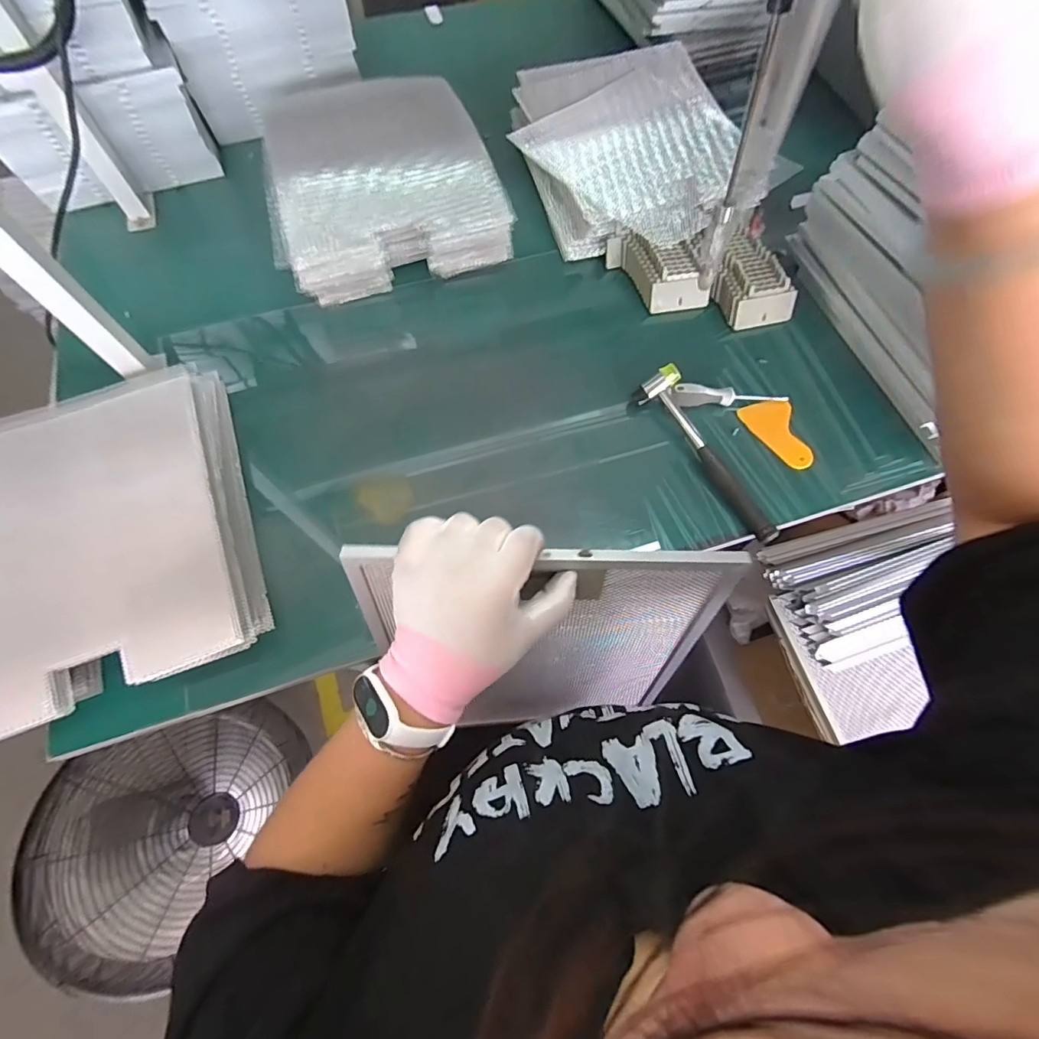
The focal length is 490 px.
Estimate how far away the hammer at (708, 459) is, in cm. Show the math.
Edge pixels: (641, 383), (779, 534)
True size parallel to the image plane ≈ 25.0 cm
Apparent size = sqrt((779 - 641)^2 + (534 - 383)^2) = 205 px
Distance from the camera = focal length * true size / apparent size = 490 * 25.0 / 205 = 59.8 cm
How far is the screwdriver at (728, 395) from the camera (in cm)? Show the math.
Edge pixels: (671, 396), (787, 397)
True size parallel to the image plane ≈ 15.2 cm
Apparent size = sqrt((787 - 671)^2 + (397 - 396)^2) = 116 px
Distance from the camera = focal length * true size / apparent size = 490 * 15.2 / 116 = 64.2 cm
